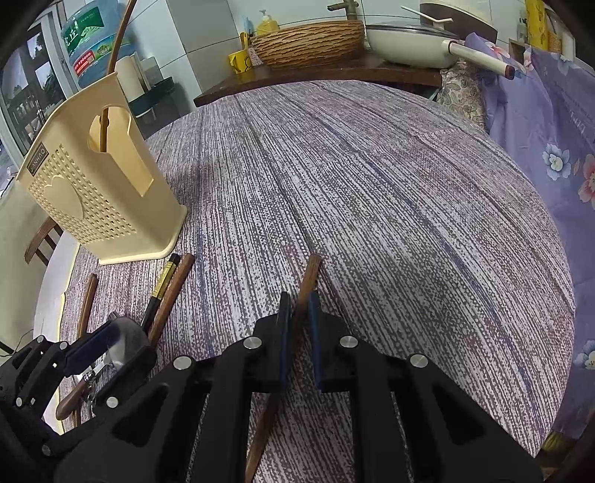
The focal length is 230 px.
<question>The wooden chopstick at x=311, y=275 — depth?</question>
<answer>0.136 meters</answer>
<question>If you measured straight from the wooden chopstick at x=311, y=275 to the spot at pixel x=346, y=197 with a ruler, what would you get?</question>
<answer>0.072 meters</answer>
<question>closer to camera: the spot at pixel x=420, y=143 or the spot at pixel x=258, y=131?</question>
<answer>the spot at pixel x=420, y=143</answer>
